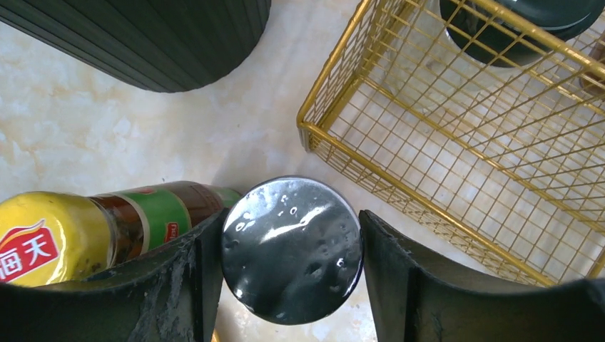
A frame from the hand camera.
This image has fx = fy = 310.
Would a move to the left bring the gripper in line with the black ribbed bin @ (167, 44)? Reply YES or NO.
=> YES.
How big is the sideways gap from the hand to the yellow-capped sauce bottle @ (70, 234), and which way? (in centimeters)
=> I'd say 5.8 cm to the left.
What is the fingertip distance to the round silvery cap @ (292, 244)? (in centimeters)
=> Something like 3.4 cm.
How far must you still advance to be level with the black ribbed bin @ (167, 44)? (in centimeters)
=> 11.3 cm ahead.
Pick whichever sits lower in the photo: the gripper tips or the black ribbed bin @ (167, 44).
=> In the photo, the gripper tips appear lower than the black ribbed bin @ (167, 44).
